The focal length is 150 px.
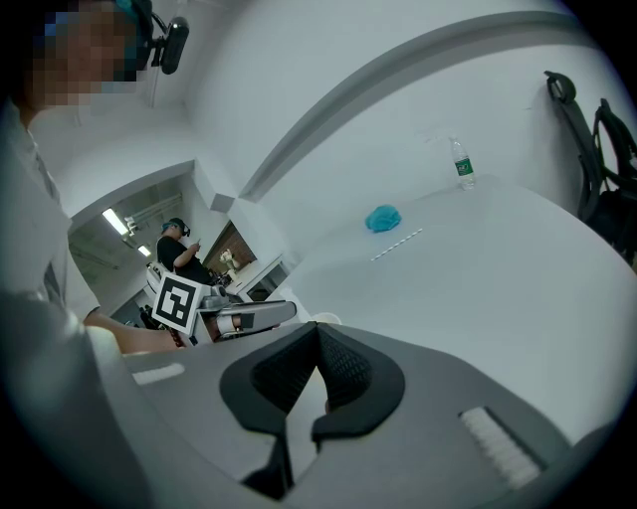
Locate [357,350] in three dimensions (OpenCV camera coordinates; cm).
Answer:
(2.0, 5.1, 6.8)

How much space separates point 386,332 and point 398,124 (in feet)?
3.181

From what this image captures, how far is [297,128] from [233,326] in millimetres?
1112

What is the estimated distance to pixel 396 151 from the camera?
704 millimetres

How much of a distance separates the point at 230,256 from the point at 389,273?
1.478 metres

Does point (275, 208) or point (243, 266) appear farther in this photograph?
point (243, 266)

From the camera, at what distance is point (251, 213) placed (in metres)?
1.515

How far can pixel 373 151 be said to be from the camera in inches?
30.17

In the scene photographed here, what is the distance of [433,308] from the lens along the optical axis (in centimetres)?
20.3

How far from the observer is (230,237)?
246.4cm

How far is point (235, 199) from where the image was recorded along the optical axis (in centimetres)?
144.5

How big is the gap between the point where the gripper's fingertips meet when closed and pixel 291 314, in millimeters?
113

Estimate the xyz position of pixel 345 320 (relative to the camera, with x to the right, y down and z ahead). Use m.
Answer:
(0.057, 0.147, 0.300)

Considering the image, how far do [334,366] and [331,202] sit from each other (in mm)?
1109

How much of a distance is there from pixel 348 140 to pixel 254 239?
1.343 metres

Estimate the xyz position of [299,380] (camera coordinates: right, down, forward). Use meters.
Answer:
(-0.013, 0.085, 0.081)

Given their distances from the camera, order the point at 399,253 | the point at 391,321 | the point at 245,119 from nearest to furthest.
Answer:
the point at 391,321, the point at 399,253, the point at 245,119

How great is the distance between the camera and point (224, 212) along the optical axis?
5.429 ft

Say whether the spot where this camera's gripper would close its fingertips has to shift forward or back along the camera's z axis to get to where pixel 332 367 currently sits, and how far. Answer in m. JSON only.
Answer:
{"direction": "back", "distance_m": 0.026}

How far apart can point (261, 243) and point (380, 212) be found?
1333mm

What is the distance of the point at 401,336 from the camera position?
0.654ft

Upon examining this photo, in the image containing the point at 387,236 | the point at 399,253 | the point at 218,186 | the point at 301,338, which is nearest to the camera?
the point at 301,338

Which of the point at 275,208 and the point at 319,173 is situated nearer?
the point at 319,173

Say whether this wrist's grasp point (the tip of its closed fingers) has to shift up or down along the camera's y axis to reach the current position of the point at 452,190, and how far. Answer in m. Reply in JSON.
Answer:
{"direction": "up", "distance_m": 0.328}

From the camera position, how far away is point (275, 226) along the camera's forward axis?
1.585 m

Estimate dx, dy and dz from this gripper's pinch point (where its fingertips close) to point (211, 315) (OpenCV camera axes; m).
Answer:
(-0.134, 0.032, 0.059)
